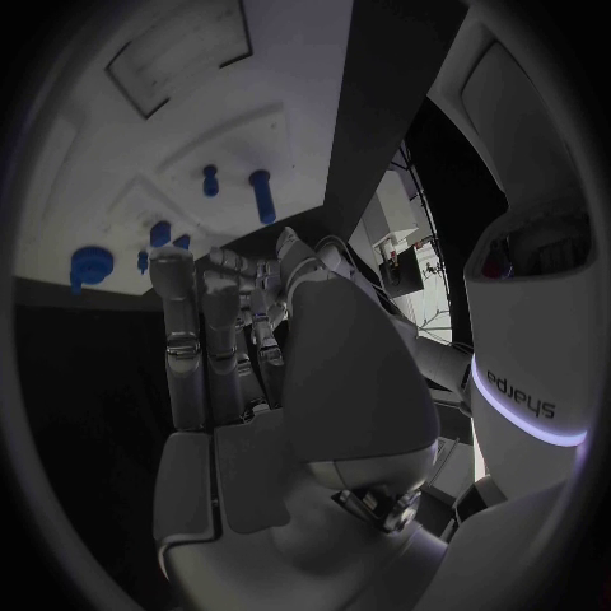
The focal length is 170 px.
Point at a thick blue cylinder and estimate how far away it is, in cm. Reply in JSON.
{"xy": [260, 178], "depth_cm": 14.6}
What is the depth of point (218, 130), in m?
0.094
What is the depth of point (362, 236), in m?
1.584
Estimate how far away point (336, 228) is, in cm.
37.7
